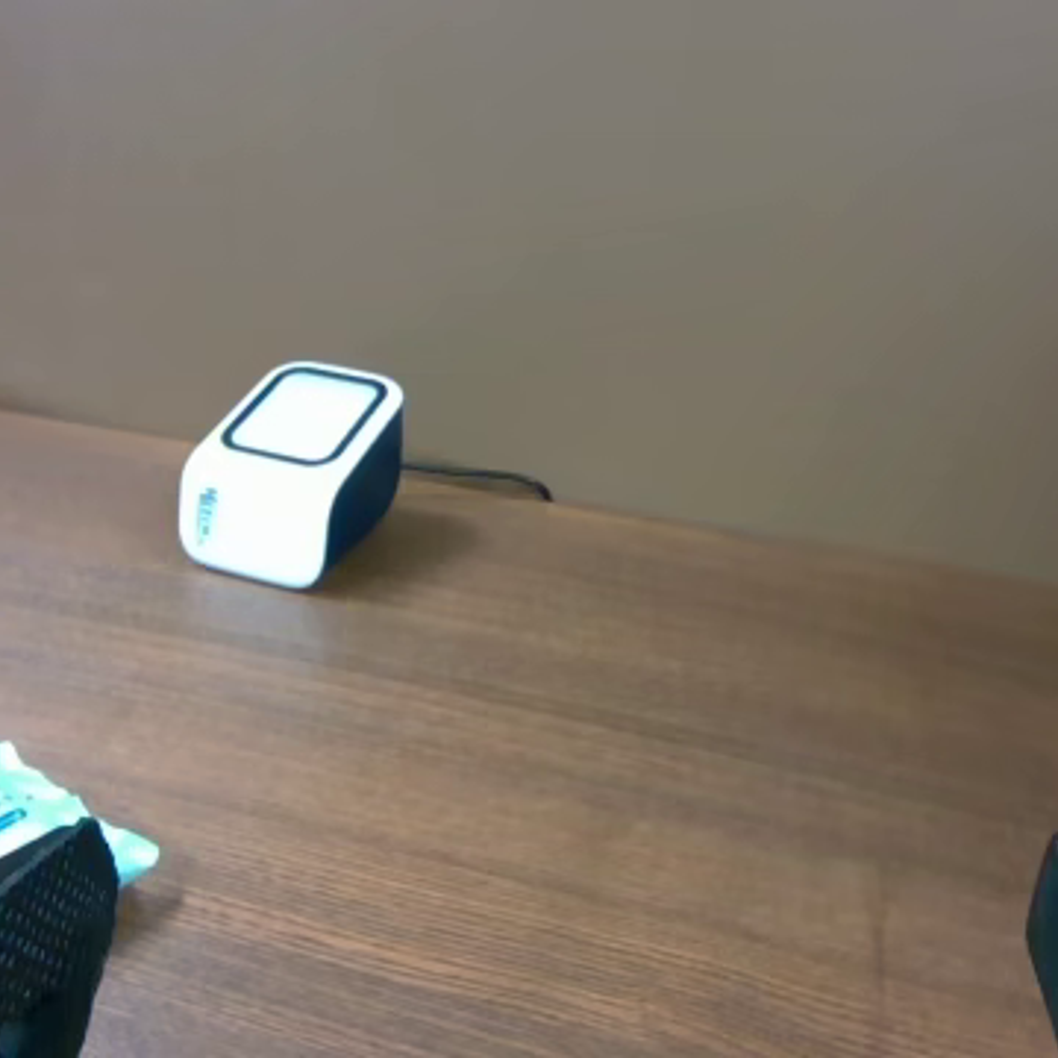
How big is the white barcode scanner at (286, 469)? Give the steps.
Actual size ~ 10.9 cm
Edge pixels: (198, 448), (392, 496)
Size in pixels = sqrt((392 - 198)**2 + (496 - 448)**2) = 200 px
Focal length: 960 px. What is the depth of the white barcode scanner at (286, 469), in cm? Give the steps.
Depth = focal length * actual size / size in pixels = 960 * 10.9 / 200 = 52.3 cm
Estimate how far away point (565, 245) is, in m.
0.581
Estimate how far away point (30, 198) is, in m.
0.635
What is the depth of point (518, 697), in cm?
44.0
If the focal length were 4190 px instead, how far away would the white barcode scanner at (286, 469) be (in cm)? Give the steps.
Depth = focal length * actual size / size in pixels = 4190 * 10.9 / 200 = 228.4 cm
